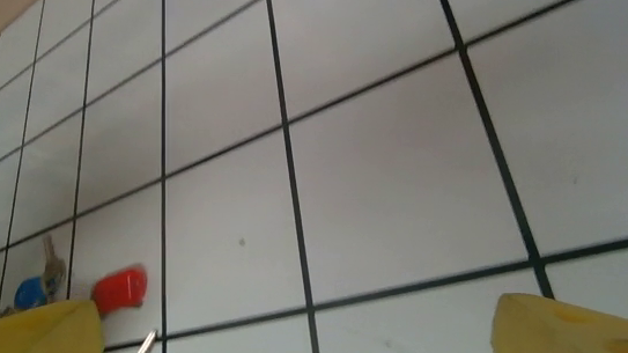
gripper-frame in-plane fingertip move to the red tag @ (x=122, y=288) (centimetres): 10.4 to the left, then 13.0 down
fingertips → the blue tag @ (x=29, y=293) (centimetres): 33.2
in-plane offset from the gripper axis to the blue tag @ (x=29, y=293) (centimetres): 20.0 to the left, then 18.0 down
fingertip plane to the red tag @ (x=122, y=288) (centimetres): 14.7
